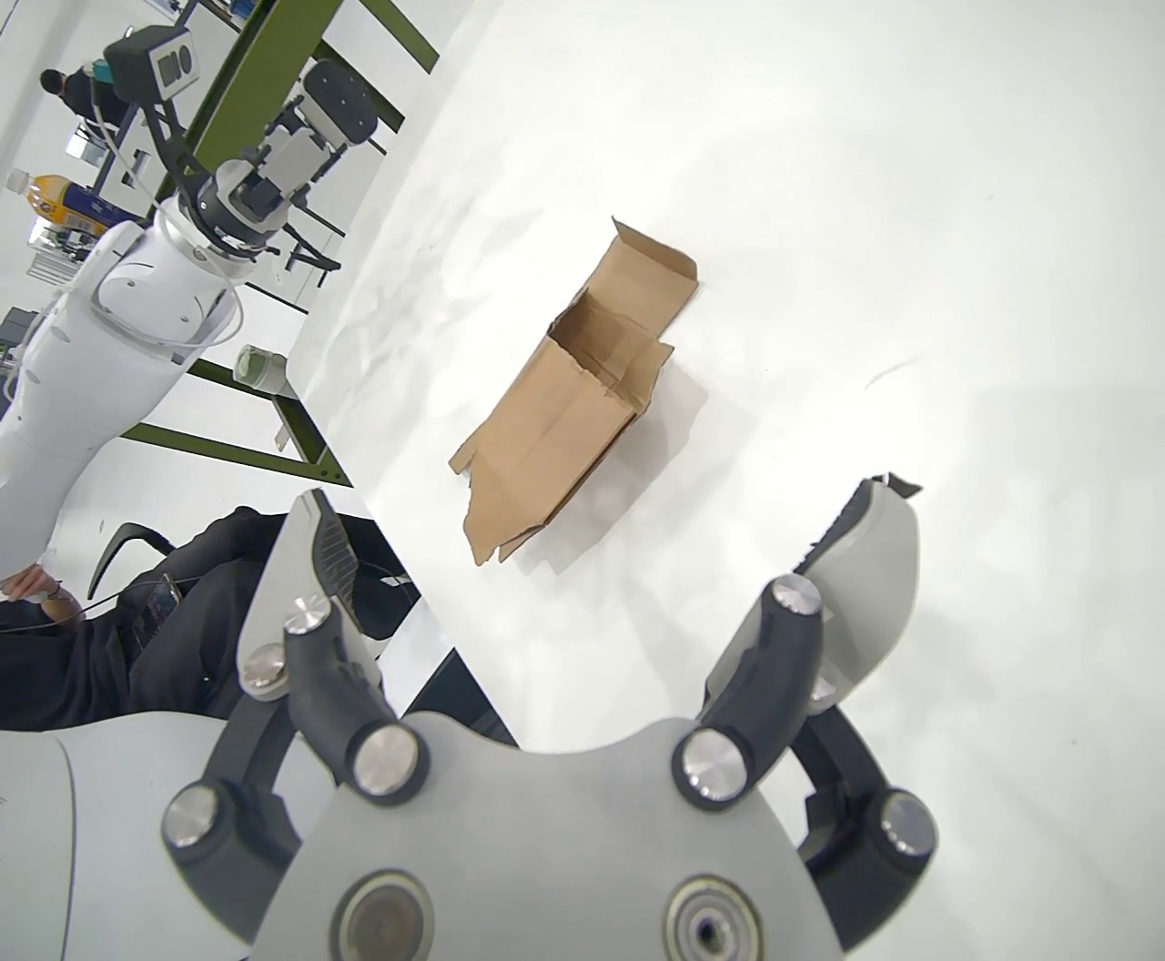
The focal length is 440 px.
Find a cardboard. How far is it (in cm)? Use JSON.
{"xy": [596, 405], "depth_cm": 23.6}
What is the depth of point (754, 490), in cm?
23.4
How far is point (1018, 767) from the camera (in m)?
0.15
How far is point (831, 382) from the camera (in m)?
0.22
